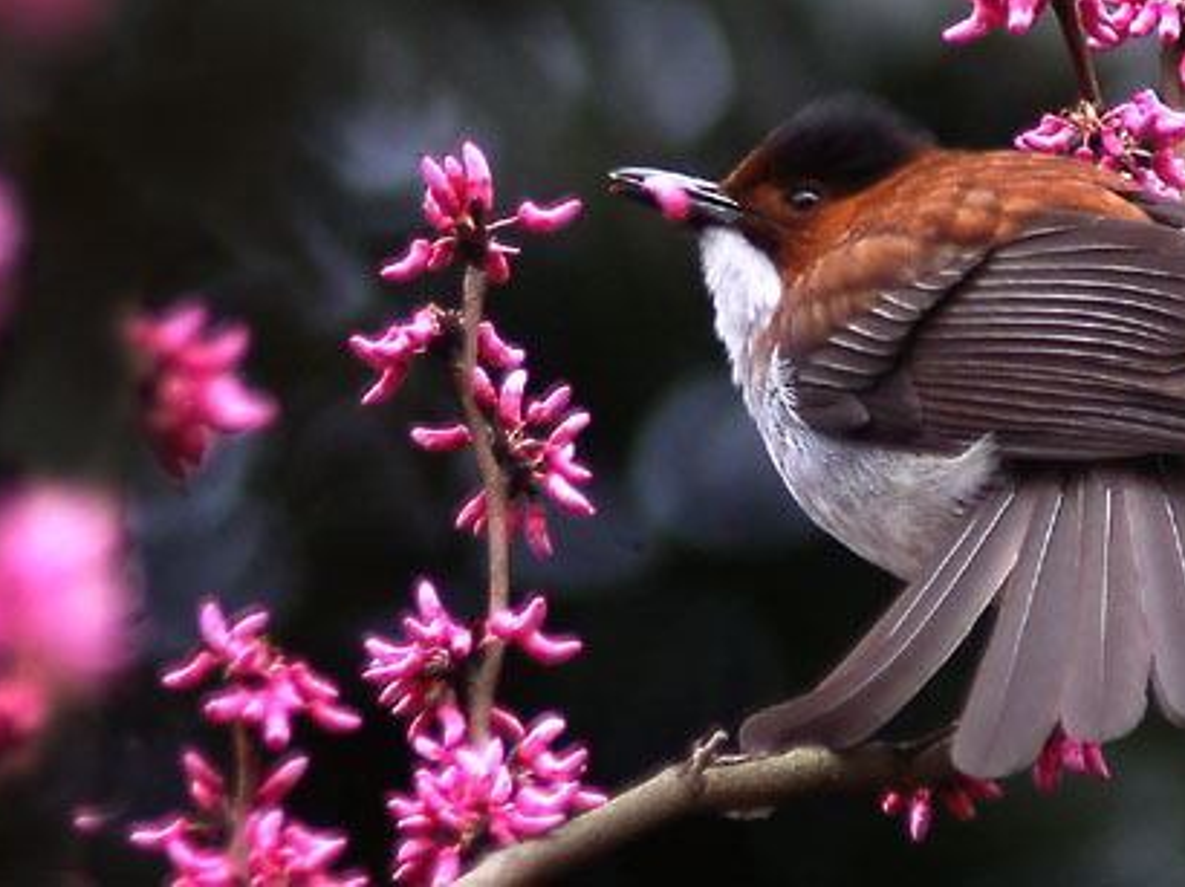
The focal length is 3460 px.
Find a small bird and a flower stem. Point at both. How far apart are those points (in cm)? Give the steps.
Small bird: pixel (1015, 423), depth ≈ 57.7 cm
Flower stem: pixel (495, 492), depth ≈ 49.0 cm
Offset in the image plane ≈ 7.8 cm
Depth offset = 57.7 − 49.0 = 8.7 cm
Distance = √(offset in the image plane² + depth offset²) = √(7.8² + 8.7²) = 11.7 cm
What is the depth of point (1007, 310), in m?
0.590
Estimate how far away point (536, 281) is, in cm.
70.5
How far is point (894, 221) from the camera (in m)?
0.614
